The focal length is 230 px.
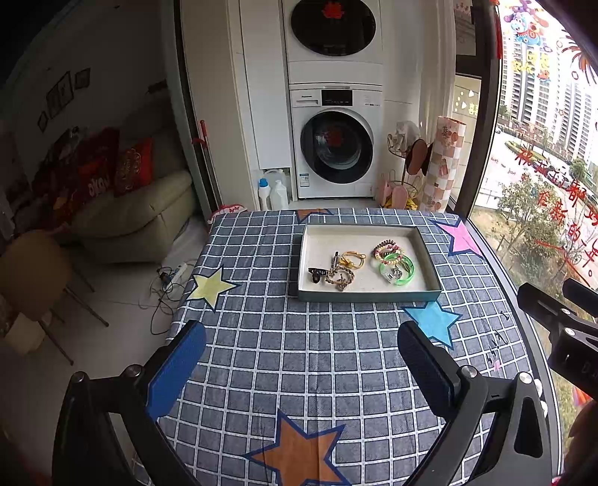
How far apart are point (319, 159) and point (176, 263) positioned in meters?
1.179

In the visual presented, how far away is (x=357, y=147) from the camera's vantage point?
1277 millimetres

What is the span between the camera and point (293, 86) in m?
1.145

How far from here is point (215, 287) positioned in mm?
486

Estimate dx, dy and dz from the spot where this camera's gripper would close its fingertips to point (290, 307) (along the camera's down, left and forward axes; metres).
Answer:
(0.066, 0.021, 0.307)

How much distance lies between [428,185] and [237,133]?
1112 millimetres

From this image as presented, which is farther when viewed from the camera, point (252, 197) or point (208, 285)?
point (252, 197)

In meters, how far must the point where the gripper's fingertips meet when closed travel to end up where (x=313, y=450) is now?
0.275

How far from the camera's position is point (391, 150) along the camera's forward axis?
4.412ft

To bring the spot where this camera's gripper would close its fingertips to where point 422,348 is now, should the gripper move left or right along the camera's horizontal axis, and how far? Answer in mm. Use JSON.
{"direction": "right", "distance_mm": 52}

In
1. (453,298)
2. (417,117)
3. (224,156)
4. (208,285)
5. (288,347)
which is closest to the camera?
(288,347)

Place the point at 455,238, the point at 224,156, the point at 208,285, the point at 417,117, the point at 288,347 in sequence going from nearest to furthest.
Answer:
the point at 288,347, the point at 208,285, the point at 455,238, the point at 224,156, the point at 417,117

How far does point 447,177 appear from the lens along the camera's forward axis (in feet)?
3.353

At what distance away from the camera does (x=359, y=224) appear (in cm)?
56.5

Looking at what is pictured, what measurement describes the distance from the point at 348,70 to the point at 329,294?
136.7cm

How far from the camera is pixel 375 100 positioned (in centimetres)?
117.3

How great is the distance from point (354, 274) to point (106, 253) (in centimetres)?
156.6

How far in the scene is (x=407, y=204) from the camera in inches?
61.17

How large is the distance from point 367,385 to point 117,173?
6.259 ft

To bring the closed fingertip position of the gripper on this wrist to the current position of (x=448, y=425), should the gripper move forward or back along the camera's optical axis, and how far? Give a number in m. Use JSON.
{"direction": "back", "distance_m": 0.086}

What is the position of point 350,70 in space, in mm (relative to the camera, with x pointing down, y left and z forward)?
(-1127, -300, 1044)

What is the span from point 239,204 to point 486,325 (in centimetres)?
139.1

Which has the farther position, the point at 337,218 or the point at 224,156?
the point at 224,156

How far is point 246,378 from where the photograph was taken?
33.8cm

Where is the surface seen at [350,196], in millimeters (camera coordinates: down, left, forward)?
(-448, -374, 1697)

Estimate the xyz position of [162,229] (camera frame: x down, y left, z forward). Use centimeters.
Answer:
(-14.2, 75.1, 108.1)

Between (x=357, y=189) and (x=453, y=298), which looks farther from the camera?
(x=357, y=189)
